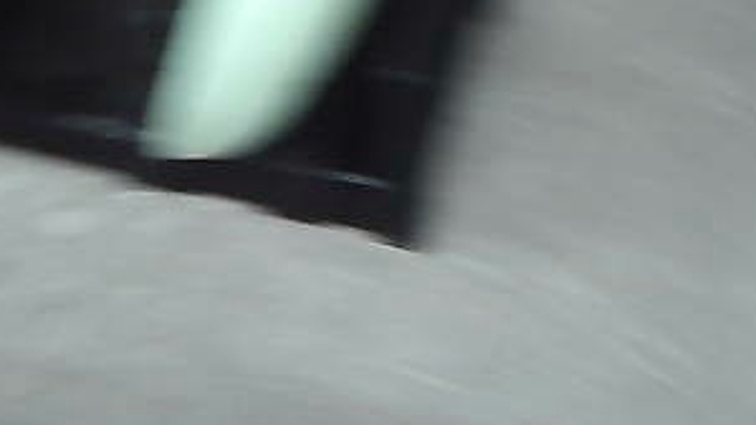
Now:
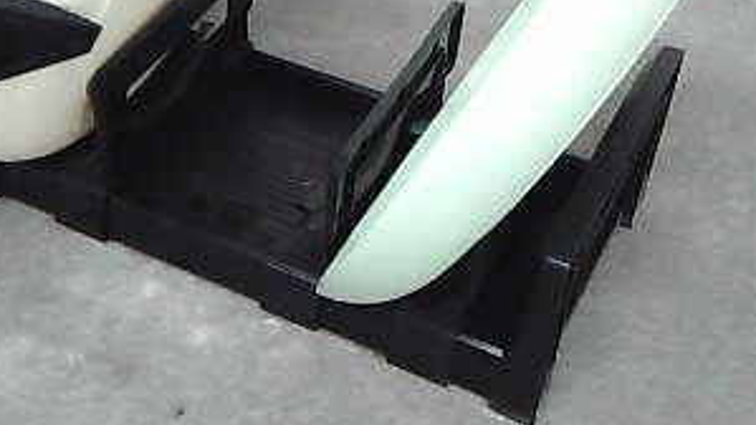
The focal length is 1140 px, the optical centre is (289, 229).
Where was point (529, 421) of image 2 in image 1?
[411, 245]
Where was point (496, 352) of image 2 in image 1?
[368, 181]
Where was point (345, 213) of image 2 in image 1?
hidden
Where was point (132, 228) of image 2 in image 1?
out of view
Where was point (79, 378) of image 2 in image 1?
out of view
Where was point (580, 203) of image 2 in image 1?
[421, 9]
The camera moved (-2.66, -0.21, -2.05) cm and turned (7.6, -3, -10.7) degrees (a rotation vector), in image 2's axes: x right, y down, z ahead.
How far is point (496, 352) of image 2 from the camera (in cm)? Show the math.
Match in image 1: (368, 181)
Lens distortion: small
Corrected for the turn = (368, 181) rotated by (-7.6, 3, 10.7) degrees = (422, 353)
Disparity in x = 422 − 496 = -74 px
Pixels from centre = 422 − 289 = 133 px
Depth = (focal length × move right − pixels from centre × move ahead) / disparity = (1140 × (-2.66) − 133 × (-2.05)) / (-74) = (-3032.4 − (-272.65)) / (-74) = -2759.75 / (-74) = 37.3 cm
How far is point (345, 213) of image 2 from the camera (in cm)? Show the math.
Match in image 1: hidden, so can't triangulate
Estimated depth ≈ 39.0 cm
